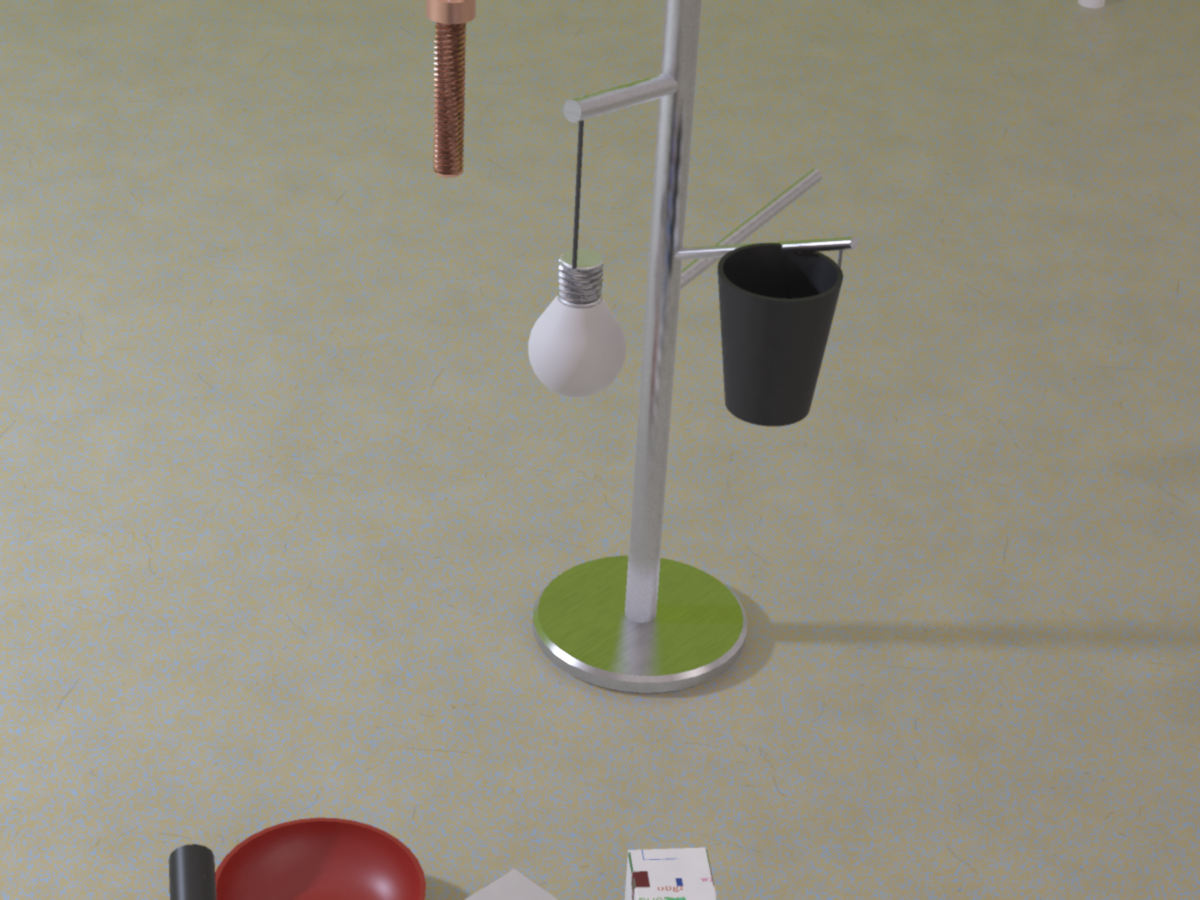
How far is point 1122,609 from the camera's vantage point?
1.622 metres

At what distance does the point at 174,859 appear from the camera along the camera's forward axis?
3.799 ft

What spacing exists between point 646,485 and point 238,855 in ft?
1.153

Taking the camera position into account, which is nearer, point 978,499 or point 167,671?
point 167,671

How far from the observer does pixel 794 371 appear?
1.337 m

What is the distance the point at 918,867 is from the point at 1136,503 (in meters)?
0.451

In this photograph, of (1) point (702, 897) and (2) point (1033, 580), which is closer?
(1) point (702, 897)

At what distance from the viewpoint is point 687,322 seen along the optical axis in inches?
76.25

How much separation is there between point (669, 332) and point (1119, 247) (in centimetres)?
77.0

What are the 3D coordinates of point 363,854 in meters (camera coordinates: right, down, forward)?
(-0.133, 0.228, 1.352)

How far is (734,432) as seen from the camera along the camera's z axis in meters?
1.794

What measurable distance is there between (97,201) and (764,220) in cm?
79.2

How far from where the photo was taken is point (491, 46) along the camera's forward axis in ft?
7.900

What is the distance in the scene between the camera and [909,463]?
1.769 meters

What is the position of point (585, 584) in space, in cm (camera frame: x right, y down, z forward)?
(-1.0, 8.9, 159.2)

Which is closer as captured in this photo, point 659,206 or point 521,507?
point 659,206

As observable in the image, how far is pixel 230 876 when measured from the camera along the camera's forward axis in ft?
4.341
